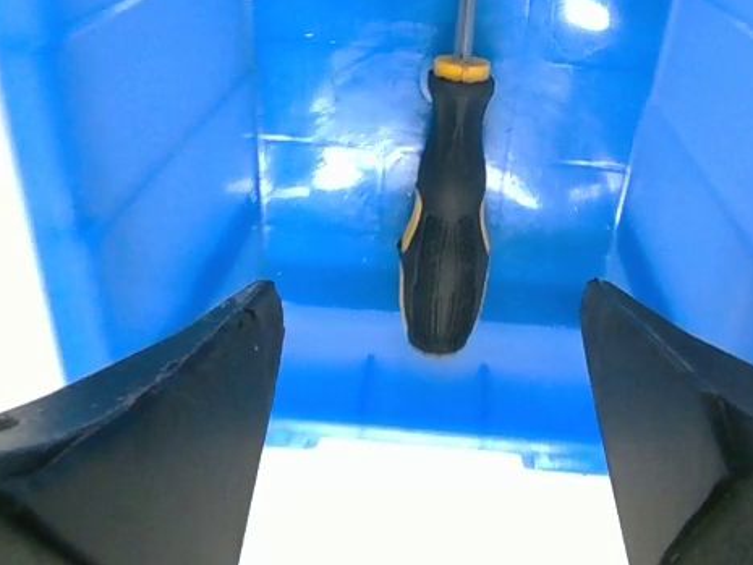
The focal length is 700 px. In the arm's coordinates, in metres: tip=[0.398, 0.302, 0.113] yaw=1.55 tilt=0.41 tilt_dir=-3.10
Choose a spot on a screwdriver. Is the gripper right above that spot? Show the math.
Screwdriver: pixel (446, 243)
Where the gripper would land: (442, 163)
Offset right in the image ≈ 0.001 m
Offset up in the image ≈ -0.026 m
Image right, in the arm's axes = (cos(yaw), sin(yaw)) = (cos(1.55), sin(1.55)) = (0.021, 1.000)
Image up, in the arm's axes = (-sin(yaw), cos(yaw)) = (-1.000, 0.021)
Move = offset right × image right + offset up × image up = 0.001 × (0.021, 1.000) + (-0.026) × (-1.000, 0.021) = (0.026, 0.000) m
New position = tip + move = (0.398, 0.302) + (0.026, 0.000) = (0.424, 0.302) m
Distance to move = √(0.026² + 0.000²) = 0.026 m
Lined up (within 0.02 m)? 0.026 ≥ 0.02, so no
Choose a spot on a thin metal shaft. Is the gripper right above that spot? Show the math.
Thin metal shaft: pixel (465, 33)
Where the gripper would land: (442, 163)
Offset right in the image ≈ 0.006 m
Offset up in the image ≈ 0.035 m
Image right, in the arm's axes = (cos(yaw), sin(yaw)) = (cos(1.55), sin(1.55)) = (0.021, 1.000)
Image up, in the arm's axes = (-sin(yaw), cos(yaw)) = (-1.000, 0.021)
Move = offset right × image right + offset up × image up = 0.006 × (0.021, 1.000) + 0.035 × (-1.000, 0.021) = (-0.035, 0.007) m
New position = tip + move = (0.398, 0.302) + (-0.035, 0.007) = (0.363, 0.309) m
Distance to move = √((-0.035)² + 0.007²) = 0.036 m
Lined up (within 0.02 m)? 0.036 ≥ 0.02, so no
